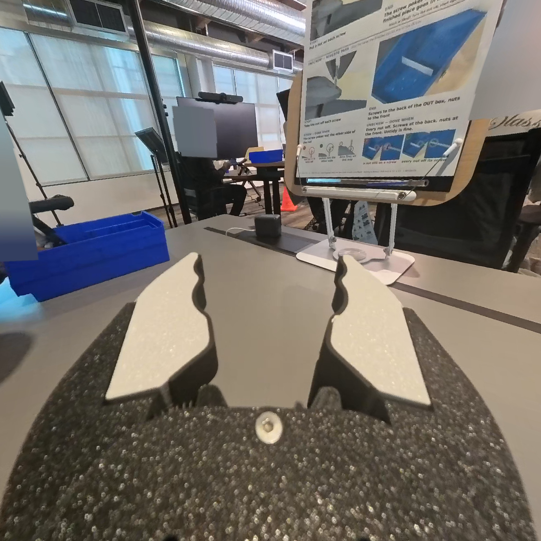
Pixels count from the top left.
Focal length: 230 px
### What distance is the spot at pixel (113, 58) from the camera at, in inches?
around 153 in

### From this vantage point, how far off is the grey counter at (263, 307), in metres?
around 0.39 m

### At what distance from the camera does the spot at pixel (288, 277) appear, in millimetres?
around 472 mm

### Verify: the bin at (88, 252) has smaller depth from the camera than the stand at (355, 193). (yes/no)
no

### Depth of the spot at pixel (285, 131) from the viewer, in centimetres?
around 214 cm

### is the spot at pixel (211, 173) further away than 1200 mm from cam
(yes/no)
yes

